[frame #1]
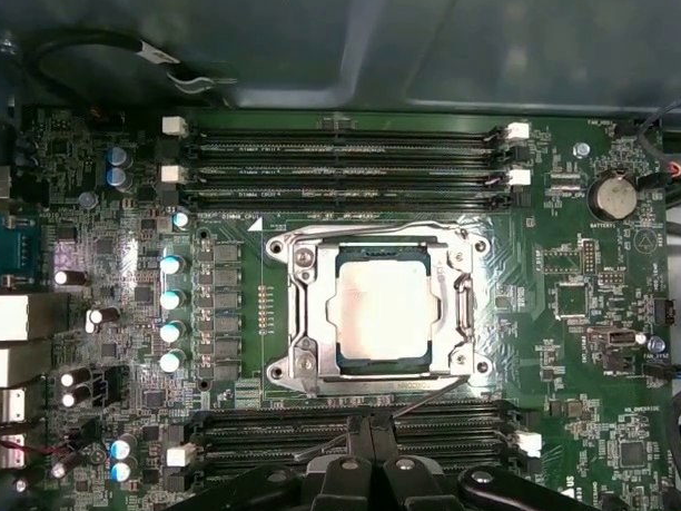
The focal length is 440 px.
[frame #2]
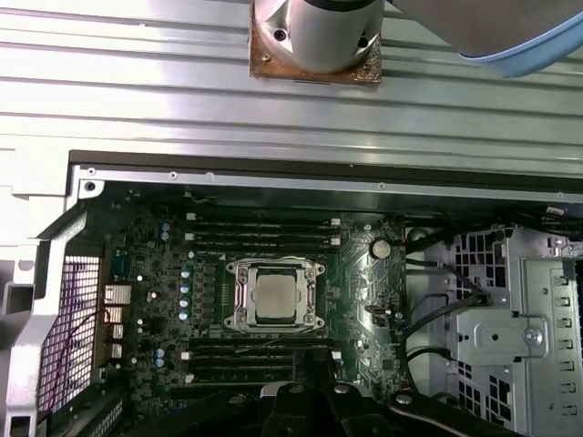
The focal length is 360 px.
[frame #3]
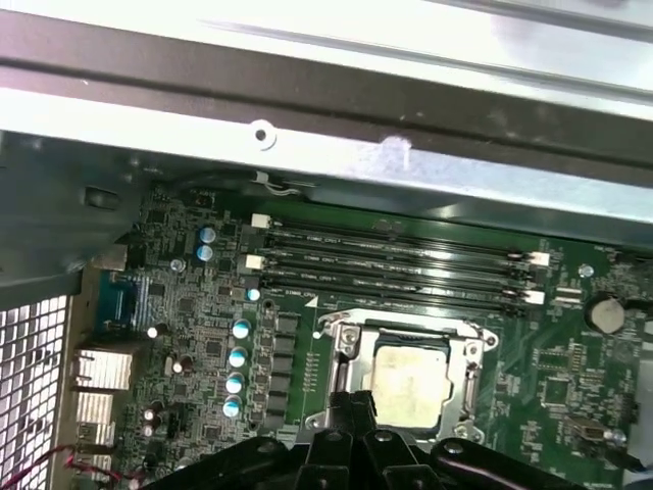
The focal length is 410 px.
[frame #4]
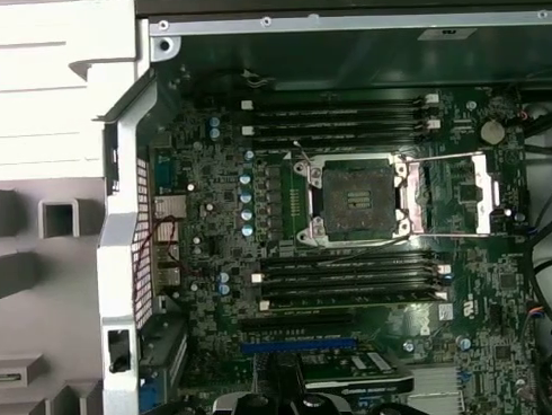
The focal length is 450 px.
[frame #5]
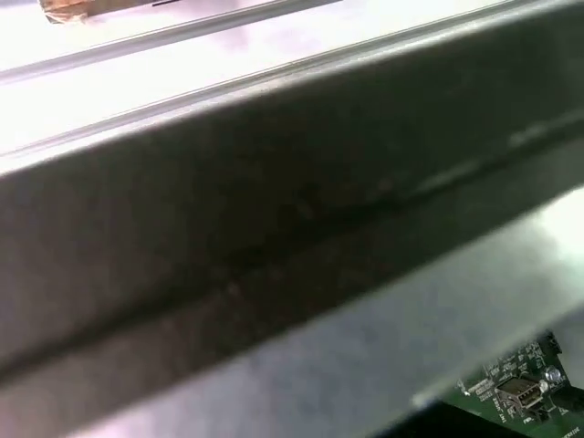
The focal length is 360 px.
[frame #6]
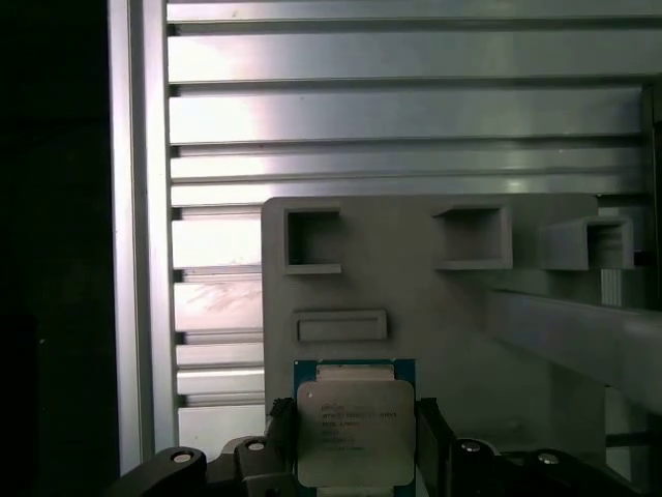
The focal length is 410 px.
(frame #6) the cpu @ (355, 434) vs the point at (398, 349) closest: the cpu @ (355, 434)
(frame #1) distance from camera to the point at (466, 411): 20 cm
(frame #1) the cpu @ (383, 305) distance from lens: 19 cm
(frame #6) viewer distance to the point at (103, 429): 109 cm
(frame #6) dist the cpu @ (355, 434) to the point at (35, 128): 130 cm
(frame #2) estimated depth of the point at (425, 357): 41 cm
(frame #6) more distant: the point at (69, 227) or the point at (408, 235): the point at (69, 227)
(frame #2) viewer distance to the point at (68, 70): 40 cm
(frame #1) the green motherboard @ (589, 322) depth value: 21 cm
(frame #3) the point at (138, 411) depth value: 21 cm
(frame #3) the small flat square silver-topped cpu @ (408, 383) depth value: 22 cm
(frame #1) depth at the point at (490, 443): 20 cm
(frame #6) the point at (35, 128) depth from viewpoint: 109 cm
